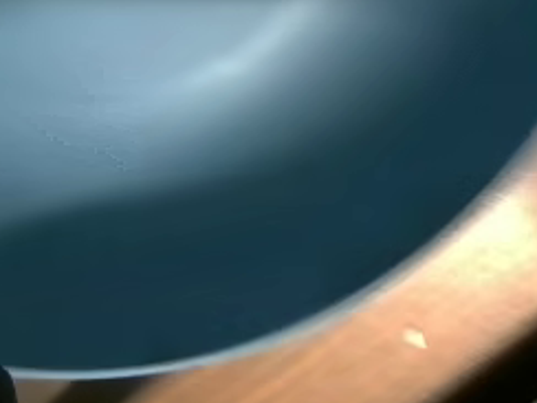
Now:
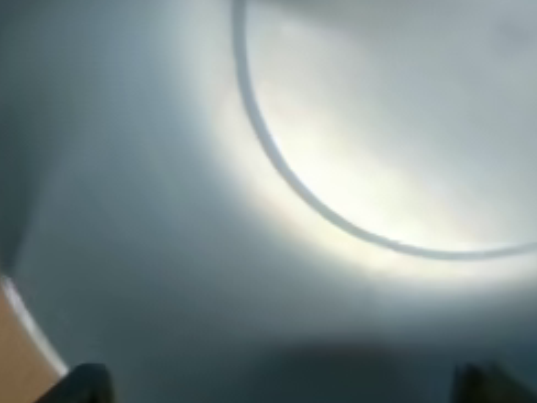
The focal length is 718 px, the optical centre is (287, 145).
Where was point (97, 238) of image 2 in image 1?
out of view
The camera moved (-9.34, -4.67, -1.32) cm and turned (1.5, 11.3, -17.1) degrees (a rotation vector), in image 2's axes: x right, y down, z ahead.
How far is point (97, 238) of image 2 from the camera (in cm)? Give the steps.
Match in image 1: out of view, so can't triangulate
Depth by eye: about 12.5 cm
